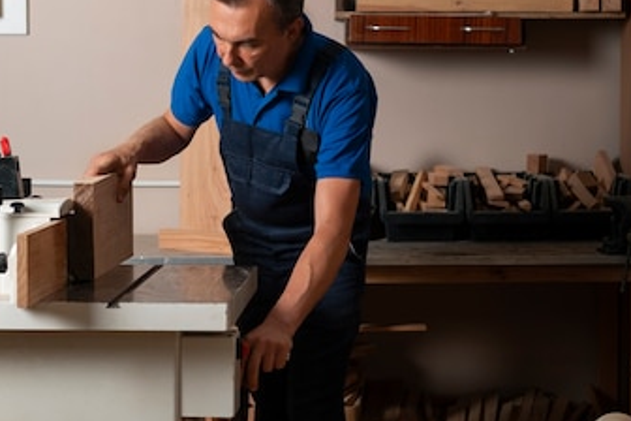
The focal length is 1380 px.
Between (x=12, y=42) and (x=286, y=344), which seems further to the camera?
(x=12, y=42)

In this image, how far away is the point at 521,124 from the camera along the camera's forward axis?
15.6 ft

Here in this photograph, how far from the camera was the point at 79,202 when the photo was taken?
9.18 feet

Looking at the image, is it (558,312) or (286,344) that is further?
(558,312)

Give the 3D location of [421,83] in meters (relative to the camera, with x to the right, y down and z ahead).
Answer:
(0.36, -0.43, 4.74)

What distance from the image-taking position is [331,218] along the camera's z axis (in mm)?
3015

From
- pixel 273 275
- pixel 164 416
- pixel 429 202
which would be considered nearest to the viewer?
pixel 164 416

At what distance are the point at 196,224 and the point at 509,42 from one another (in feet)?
3.83

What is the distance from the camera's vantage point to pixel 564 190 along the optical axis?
447 cm

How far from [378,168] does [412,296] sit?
1.50 ft

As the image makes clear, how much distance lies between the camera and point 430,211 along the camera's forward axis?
4357 mm

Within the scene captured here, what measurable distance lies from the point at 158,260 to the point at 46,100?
1074 millimetres

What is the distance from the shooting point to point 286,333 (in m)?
2.83

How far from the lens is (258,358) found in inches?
109

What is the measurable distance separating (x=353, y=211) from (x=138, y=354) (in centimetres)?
68

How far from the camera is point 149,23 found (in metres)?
4.75

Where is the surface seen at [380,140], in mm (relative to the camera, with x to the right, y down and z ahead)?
(221, -241, 4749)

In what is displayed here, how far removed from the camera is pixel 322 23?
15.5ft

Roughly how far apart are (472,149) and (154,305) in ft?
7.94

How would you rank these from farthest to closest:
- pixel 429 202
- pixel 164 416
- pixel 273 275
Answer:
pixel 429 202 → pixel 273 275 → pixel 164 416

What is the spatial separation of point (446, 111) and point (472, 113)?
0.30ft

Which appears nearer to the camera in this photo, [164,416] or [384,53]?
[164,416]

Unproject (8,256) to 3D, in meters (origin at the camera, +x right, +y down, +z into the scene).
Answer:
(-0.59, 0.09, 2.62)
